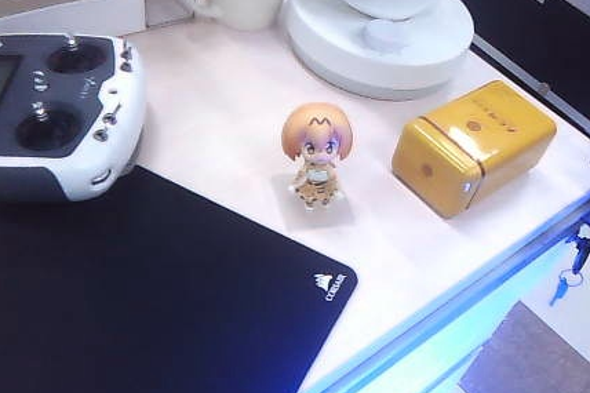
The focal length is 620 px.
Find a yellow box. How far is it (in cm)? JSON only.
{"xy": [459, 152], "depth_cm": 53.5}
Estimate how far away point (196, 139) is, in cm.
56.9
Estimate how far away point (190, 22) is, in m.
0.677
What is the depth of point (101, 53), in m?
0.523
